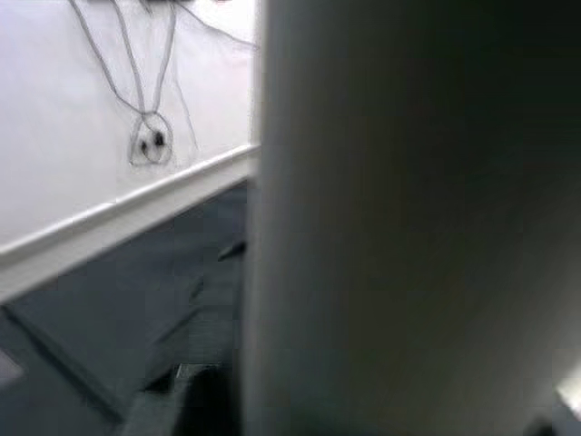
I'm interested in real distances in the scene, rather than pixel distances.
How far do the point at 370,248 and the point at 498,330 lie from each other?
2.3 centimetres

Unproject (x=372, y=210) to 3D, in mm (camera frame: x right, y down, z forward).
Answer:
(10, 0, 45)

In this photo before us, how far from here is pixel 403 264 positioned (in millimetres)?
48

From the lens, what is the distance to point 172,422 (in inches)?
2.29

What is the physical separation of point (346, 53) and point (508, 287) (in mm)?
36

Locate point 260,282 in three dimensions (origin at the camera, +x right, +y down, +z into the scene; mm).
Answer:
(-5, 11, 57)

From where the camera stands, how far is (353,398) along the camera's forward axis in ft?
0.20

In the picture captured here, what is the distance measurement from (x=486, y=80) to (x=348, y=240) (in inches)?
0.93

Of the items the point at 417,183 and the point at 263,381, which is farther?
the point at 263,381

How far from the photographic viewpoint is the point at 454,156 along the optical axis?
1.64 inches

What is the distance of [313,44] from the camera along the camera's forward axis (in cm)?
4.1

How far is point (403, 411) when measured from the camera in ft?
0.20

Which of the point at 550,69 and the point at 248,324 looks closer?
the point at 550,69

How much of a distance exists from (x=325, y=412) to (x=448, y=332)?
2.6 centimetres

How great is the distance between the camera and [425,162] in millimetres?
42

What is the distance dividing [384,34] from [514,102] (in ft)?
0.05

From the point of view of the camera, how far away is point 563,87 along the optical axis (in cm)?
3.7

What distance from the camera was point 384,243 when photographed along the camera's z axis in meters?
0.05

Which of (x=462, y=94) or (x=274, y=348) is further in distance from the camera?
(x=274, y=348)

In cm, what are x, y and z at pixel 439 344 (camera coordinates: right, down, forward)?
(2.2, 2.0, 5.4)
